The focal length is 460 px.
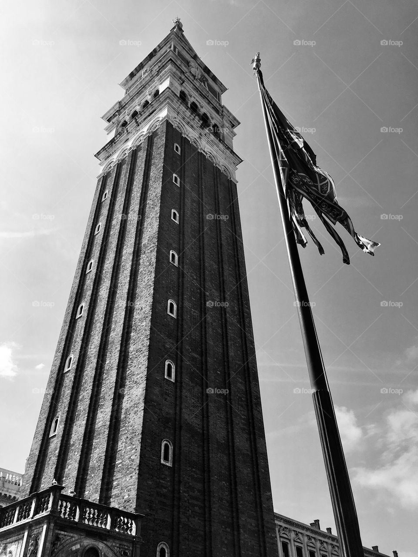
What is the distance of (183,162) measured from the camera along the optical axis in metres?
33.8

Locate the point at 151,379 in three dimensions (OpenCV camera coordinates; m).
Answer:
(-2.55, 4.47, 20.38)

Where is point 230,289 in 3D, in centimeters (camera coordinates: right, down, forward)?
(139, 73, 3027)

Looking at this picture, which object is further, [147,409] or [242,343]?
[242,343]

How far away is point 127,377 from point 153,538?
694cm

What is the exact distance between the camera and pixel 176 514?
17.9 meters

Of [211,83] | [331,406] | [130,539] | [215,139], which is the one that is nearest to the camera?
[331,406]

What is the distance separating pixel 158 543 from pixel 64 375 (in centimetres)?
1131

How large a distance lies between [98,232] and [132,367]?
14308mm

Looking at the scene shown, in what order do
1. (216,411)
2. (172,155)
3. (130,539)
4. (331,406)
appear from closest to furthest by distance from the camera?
(331,406), (130,539), (216,411), (172,155)

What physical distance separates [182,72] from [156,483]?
34.9 m

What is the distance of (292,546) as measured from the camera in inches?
1475

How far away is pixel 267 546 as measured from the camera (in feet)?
68.4

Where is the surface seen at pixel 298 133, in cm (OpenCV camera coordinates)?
(228, -372, 1181)

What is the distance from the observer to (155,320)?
2258cm

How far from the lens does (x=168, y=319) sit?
2356cm

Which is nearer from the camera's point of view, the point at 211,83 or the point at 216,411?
the point at 216,411

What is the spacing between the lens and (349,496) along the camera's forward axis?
21.5 feet

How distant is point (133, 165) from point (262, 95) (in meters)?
24.6

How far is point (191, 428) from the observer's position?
21062 mm

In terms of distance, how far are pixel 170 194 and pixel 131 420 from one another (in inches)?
618

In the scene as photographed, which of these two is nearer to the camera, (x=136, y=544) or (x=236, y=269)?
(x=136, y=544)

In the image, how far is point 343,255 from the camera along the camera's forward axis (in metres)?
10.8
